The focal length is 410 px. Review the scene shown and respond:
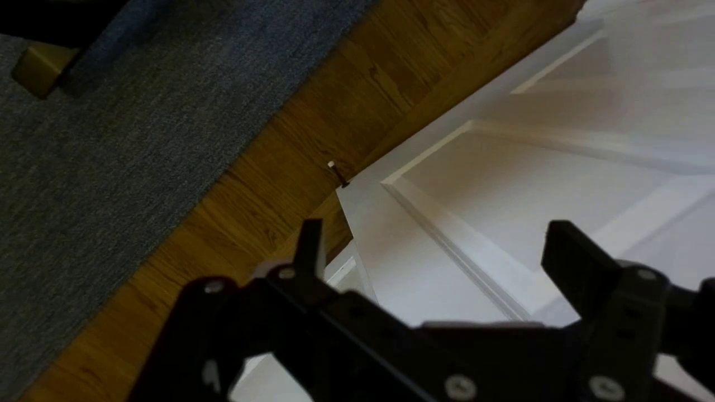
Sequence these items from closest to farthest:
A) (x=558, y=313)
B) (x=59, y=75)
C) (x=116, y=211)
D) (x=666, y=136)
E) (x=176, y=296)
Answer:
1. (x=558, y=313)
2. (x=666, y=136)
3. (x=59, y=75)
4. (x=116, y=211)
5. (x=176, y=296)

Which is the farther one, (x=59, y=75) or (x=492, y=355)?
(x=59, y=75)

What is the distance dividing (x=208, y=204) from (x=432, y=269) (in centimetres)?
79.6

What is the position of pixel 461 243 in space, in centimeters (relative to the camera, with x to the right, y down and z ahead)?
(12.7, 5.1, 51.5)

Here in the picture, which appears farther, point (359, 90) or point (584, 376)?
point (359, 90)

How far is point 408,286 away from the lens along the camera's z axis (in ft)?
1.65

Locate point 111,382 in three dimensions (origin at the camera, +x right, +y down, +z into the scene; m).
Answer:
(-0.725, 0.527, 1.198)

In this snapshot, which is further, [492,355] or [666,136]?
[666,136]

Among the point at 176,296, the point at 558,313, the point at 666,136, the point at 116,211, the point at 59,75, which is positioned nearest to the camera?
the point at 558,313

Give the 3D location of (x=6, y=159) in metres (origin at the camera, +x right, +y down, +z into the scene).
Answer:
(-0.867, -0.104, 1.007)

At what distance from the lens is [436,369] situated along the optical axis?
7.2 cm

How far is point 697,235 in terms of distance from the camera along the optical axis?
316 mm

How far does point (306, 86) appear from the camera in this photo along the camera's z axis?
1083 millimetres

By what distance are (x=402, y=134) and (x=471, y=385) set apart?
111.8 cm

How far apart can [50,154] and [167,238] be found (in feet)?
1.12

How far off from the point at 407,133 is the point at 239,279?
2.099 ft

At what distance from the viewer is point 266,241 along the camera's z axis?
1.17 meters

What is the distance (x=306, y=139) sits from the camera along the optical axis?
3.665 feet

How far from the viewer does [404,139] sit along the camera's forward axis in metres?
1.16

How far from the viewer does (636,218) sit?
14.52 inches

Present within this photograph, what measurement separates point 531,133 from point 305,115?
0.61 metres

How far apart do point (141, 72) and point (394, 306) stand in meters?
0.90

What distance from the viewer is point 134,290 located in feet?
3.74
